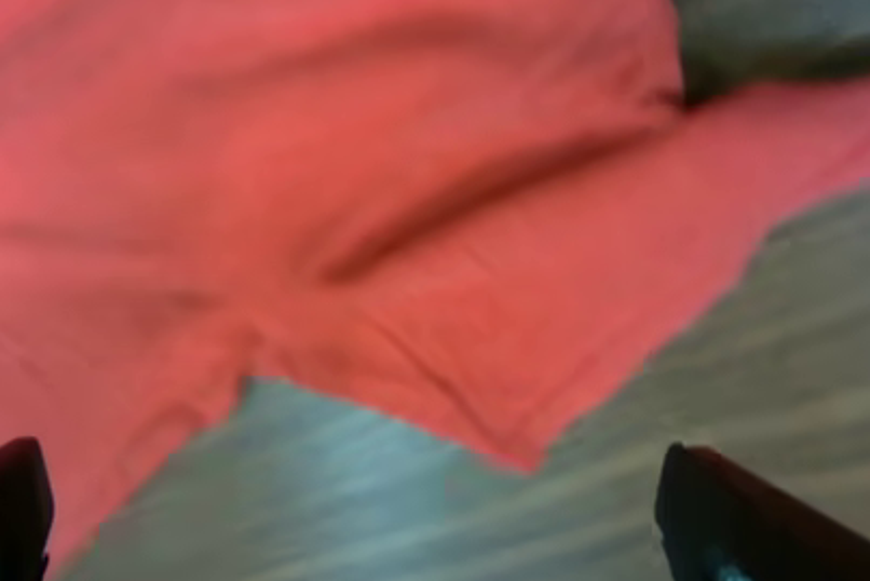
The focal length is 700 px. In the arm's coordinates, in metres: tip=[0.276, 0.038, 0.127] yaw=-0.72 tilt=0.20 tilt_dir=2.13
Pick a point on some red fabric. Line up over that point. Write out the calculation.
Red fabric: at (182, 111)
Spot straight below the gripper: (457, 173)
Error right in the picture ≈ -0.092 m
Error up in the picture ≈ 0.016 m
Picture right, in the arm's axes = (cos(yaw), sin(yaw)) = (cos(-0.72), sin(-0.72)) = (0.752, -0.659)
Picture up, in the arm's axes = (-sin(yaw), cos(yaw)) = (0.659, 0.752)
Move = error right · picture right + error up · picture up = -0.092 · (0.752, -0.659) + 0.016 · (0.659, 0.752) = (-0.059, 0.073) m
Target = tip + move = (0.276, 0.038) + (-0.059, 0.073) = (0.217, 0.111) m
Distance to move = √((-0.059)² + 0.073²) = 0.094 m
Lined up before the move (within 0.02 m)? 0.094 ≥ 0.02, so no
